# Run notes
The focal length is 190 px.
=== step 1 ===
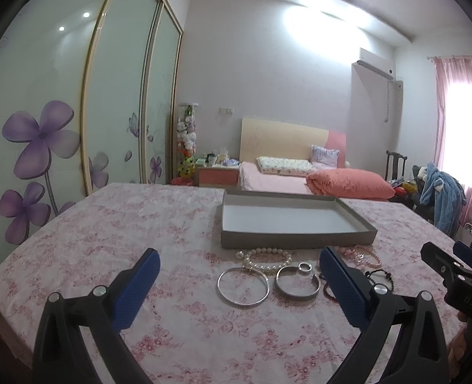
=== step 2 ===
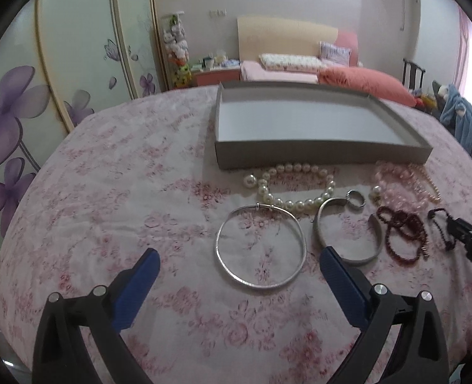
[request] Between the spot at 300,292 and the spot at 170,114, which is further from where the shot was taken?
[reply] the spot at 170,114
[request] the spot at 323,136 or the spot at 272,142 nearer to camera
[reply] the spot at 272,142
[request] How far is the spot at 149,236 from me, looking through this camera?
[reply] about 15 centimeters
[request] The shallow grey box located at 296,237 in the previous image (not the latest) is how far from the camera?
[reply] about 31 centimeters
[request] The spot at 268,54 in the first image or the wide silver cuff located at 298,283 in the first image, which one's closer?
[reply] the wide silver cuff located at 298,283 in the first image
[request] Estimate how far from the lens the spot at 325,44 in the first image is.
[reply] about 193 centimeters
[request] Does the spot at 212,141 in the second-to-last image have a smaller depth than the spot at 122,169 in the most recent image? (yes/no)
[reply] no
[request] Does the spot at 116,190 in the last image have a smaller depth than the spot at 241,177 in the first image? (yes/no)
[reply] yes
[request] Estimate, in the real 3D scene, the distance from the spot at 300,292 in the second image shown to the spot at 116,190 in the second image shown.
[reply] about 21 centimeters
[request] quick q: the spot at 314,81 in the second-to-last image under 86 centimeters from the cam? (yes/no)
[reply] no
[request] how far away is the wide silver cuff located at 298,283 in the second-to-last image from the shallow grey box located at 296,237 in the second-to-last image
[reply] about 9 centimeters
